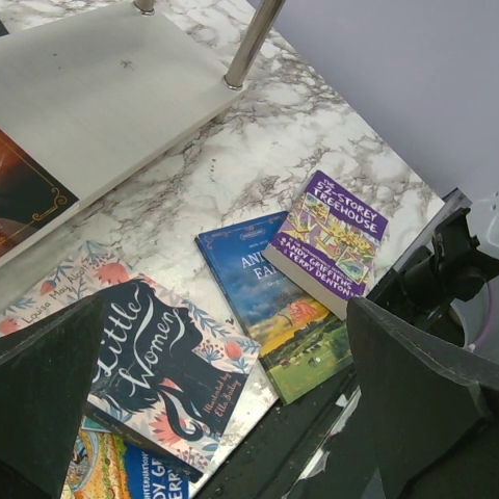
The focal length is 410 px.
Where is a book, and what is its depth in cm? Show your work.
Position in the image: (304, 340)
Opposite edges: (239, 224), (322, 382)
Size in pixels = sqrt((322 - 239)^2 + (382 - 224)^2) = 178 px
True size ≈ 20.8 cm
Depth = focal length * true size / size in pixels = 410 * 20.8 / 178 = 47.9 cm
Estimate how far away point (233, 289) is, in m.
0.457
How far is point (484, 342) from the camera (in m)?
0.600
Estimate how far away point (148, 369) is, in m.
0.334
